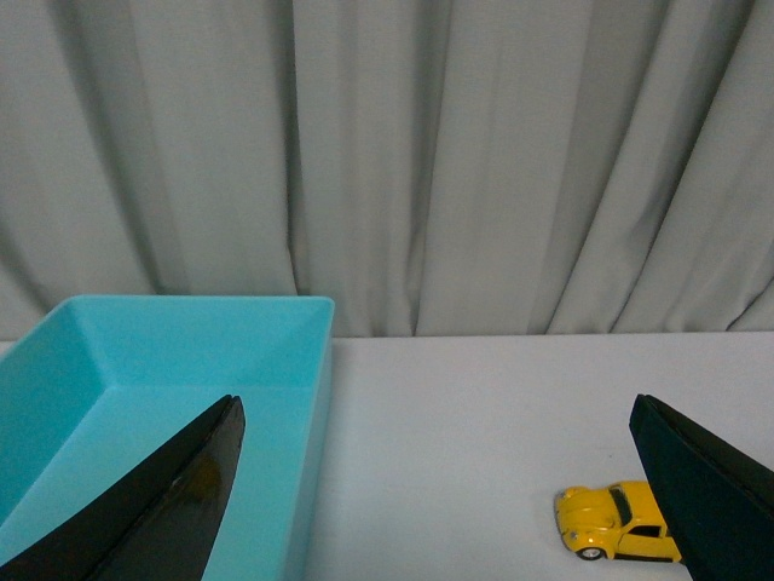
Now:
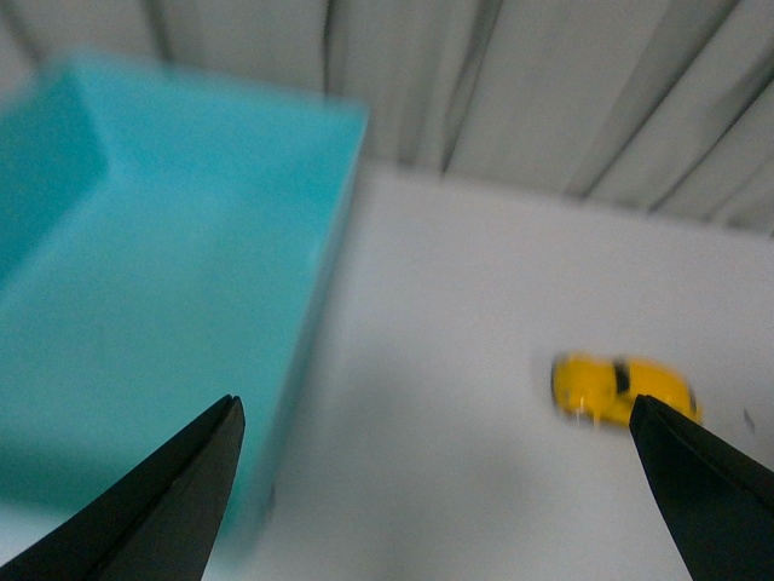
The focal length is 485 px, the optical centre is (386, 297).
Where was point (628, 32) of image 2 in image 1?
[538, 195]
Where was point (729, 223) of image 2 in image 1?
[685, 326]
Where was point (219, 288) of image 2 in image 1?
hidden
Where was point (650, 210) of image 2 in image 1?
[609, 330]
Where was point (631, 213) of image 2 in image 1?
[594, 336]
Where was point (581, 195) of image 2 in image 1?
[542, 331]
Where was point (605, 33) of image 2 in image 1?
[520, 200]
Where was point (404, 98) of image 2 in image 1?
[365, 277]
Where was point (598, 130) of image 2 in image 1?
[539, 272]
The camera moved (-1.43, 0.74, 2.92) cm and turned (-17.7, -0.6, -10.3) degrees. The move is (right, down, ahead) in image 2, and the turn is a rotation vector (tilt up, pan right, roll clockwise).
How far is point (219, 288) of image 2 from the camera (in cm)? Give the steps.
In image 1: hidden, so can't triangulate
Depth ≈ 37.1 cm
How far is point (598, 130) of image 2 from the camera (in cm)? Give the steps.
In image 1: (539, 272)
Lens distortion: small
Corrected for the turn = (539, 272) rotated by (17.7, 0.6, 10.3) degrees = (570, 146)
Parallax in x = 570 - 598 = -28 px
Pixels from centre = 570 - 386 = 184 px
Depth = (focal length · move right - pixels from centre · move ahead) / parallax = (485 · (-1.43) - 184 · 2.92) / (-28) = (-693.55 - 537.28) / (-28) = -1230.83 / (-28) = 44.0 cm
